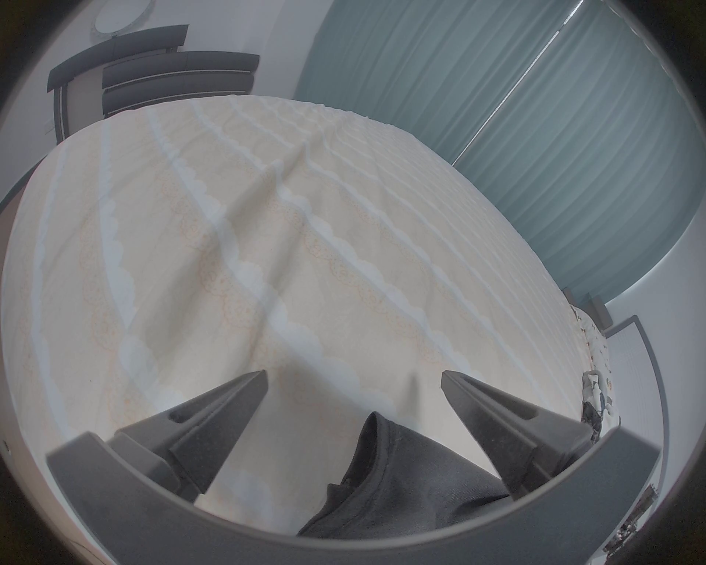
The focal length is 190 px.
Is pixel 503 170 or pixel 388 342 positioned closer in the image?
pixel 388 342

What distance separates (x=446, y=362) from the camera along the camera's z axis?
140 mm

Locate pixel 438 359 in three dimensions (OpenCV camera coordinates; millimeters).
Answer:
(69, 61, 138)

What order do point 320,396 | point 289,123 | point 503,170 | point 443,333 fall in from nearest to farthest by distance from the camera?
1. point 320,396
2. point 443,333
3. point 289,123
4. point 503,170

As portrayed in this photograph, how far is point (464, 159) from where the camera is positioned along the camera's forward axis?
104.3cm

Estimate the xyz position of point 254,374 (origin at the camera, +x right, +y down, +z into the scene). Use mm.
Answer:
(-46, 43, 78)

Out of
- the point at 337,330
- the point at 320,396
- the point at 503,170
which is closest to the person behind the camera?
the point at 320,396

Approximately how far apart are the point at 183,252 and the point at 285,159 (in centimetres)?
14.6

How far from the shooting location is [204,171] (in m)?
0.136

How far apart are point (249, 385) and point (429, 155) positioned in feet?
3.092

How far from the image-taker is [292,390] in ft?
0.290

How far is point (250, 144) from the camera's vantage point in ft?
0.635

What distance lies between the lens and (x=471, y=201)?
0.538 m

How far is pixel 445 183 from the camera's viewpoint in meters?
0.489

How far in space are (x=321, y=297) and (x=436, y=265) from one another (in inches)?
5.74

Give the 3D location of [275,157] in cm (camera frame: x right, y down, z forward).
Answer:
(-9.2, -15.2, 19.5)

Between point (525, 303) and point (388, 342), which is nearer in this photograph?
point (388, 342)

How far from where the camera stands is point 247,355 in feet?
0.282

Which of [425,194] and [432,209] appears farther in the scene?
[425,194]

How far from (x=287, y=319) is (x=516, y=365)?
0.273 metres

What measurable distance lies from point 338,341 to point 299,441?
2.36 inches

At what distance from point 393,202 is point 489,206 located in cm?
77.7

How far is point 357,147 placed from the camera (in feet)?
1.089
